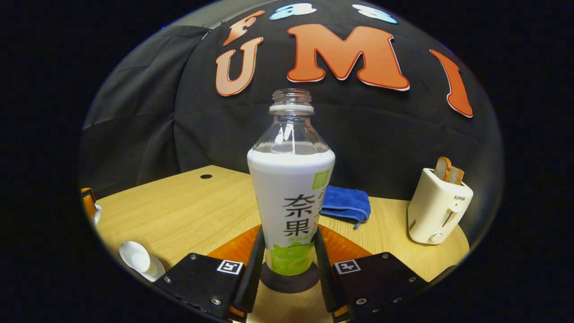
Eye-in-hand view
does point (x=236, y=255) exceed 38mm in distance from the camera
Yes
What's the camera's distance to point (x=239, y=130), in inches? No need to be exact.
Looks like 20in.
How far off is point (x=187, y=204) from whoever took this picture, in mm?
Close to 332mm.
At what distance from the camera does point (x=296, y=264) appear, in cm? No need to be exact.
12cm or so.
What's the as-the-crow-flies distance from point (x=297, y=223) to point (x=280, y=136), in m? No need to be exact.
roughly 0.07m
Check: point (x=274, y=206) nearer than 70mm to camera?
No
